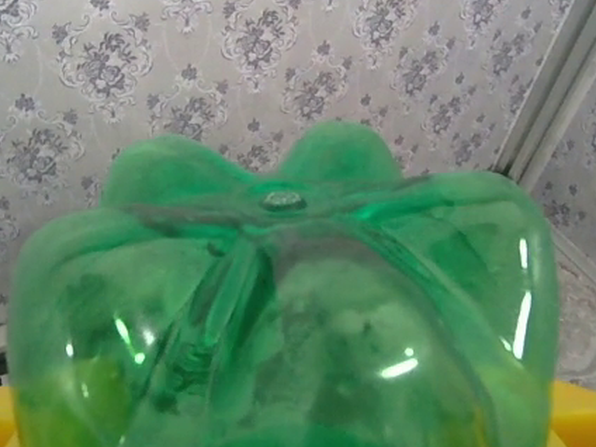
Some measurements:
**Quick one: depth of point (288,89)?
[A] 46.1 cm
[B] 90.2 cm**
A

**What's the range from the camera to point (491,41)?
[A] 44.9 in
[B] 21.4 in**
B

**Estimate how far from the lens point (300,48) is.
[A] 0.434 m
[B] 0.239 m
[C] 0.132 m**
A

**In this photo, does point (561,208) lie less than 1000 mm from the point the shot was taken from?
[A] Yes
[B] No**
A

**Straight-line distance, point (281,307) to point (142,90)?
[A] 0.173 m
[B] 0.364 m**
B

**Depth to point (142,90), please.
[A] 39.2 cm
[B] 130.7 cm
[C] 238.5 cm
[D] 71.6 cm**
A

